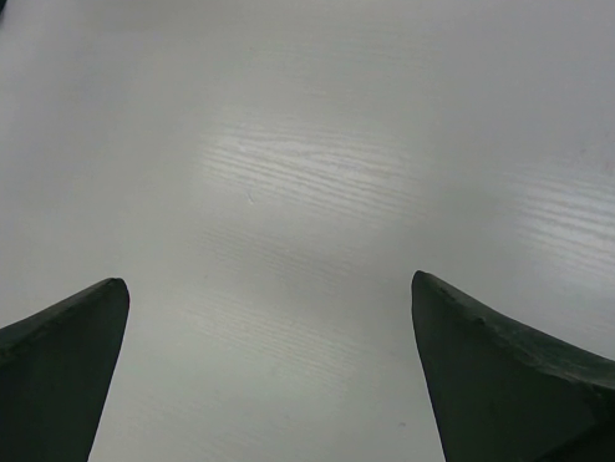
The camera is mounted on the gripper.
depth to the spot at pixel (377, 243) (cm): 30.9
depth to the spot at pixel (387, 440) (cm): 30.7
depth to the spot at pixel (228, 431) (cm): 35.1
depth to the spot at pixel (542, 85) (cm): 27.4
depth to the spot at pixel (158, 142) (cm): 37.1
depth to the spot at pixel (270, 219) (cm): 33.6
